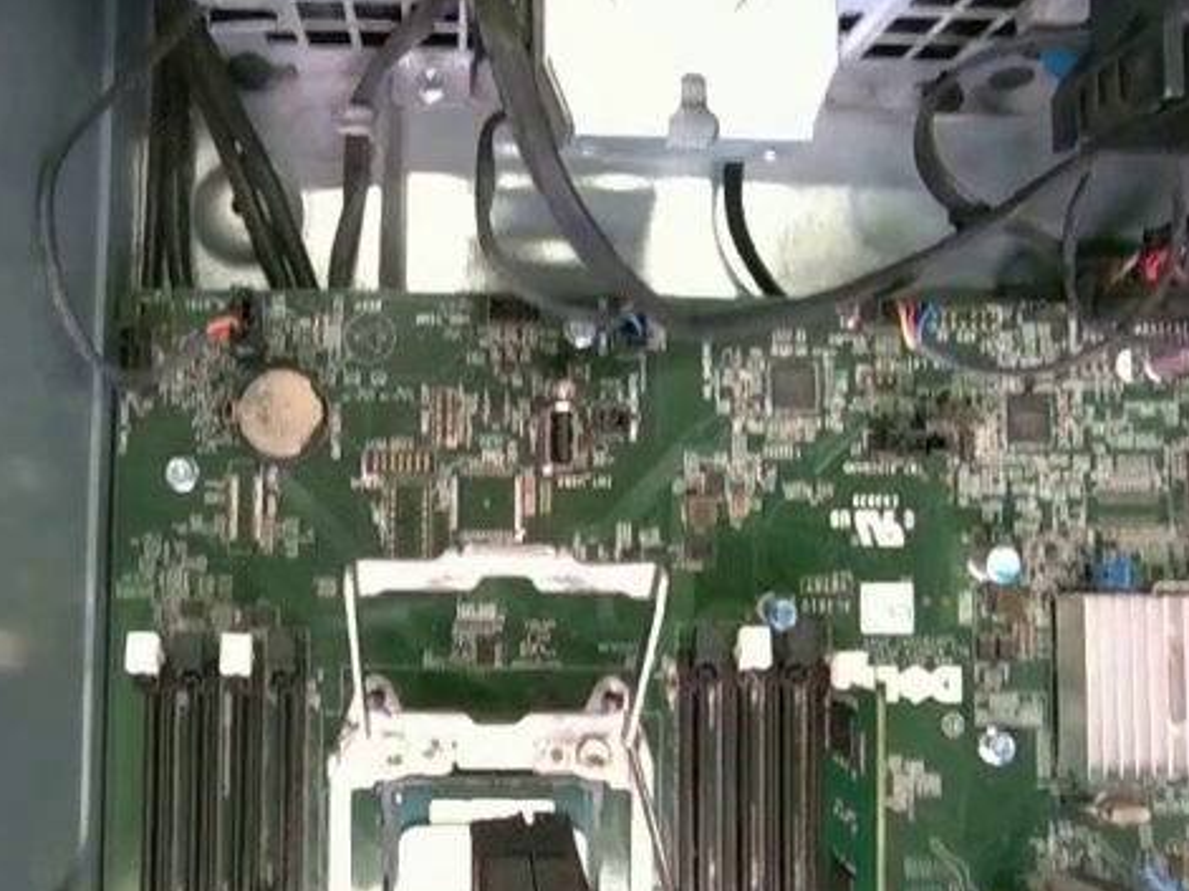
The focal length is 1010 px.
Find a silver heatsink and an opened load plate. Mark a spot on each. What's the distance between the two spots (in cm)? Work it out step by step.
Silver heatsink: pixel (1159, 677), depth ≈ 23.1 cm
Opened load plate: pixel (508, 574), depth ≈ 23.2 cm
Difference in the image plane ≈ 15.4 cm
Depth difference = 23.2 - 23.1 = 0.1 cm
Total distance = √(difference in the image plane² + depth difference²) = √(15.4² + 0.1²) = 15.4 cm
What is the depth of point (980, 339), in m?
0.243
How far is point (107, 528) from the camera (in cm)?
23.7
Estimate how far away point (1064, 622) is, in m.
0.235
